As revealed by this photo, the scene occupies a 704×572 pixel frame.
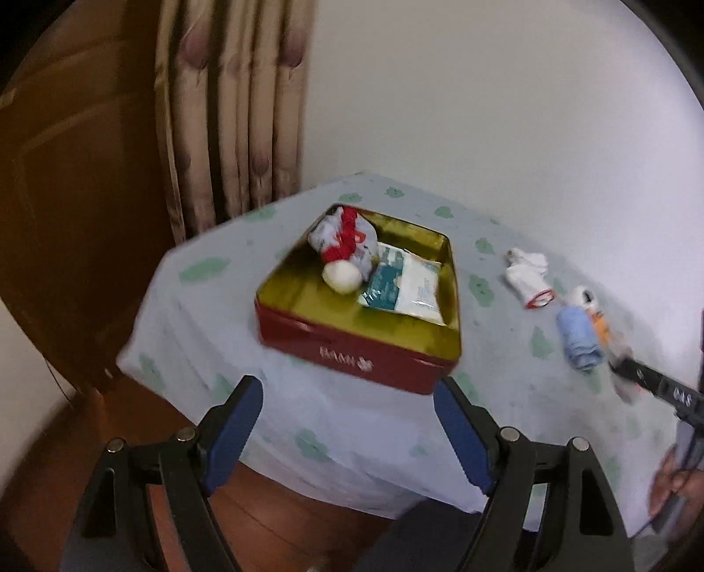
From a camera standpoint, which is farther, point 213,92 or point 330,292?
point 213,92

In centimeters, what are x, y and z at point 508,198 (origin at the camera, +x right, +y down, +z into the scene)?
(39.4, -25.2, 53.7)

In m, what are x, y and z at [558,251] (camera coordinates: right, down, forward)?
(0.539, -0.131, 0.525)

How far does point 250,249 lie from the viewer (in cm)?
34.2

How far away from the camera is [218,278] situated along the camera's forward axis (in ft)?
0.972

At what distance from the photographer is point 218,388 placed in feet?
0.910

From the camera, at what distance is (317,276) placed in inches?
12.12

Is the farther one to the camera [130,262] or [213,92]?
[130,262]

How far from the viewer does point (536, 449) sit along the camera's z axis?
0.061 metres

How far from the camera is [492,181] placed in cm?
53.9

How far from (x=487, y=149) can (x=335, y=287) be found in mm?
528

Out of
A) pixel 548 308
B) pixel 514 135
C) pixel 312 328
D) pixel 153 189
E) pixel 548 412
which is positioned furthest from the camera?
pixel 153 189

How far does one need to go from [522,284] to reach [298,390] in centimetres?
36.8

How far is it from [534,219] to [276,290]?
62.8cm

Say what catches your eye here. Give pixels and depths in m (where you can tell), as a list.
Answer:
- blue roll (578, 341)
- white ball (341, 275): 0.283 m
- table (352, 440): 0.205 m
- flat packet (407, 286): 0.294 m
- curtain (233, 110): 0.509 m
- red tin (358, 359): 0.217 m

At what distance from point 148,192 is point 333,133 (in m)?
0.570

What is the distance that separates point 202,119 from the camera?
45.7 cm

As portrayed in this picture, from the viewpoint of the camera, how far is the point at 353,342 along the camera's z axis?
0.677 feet
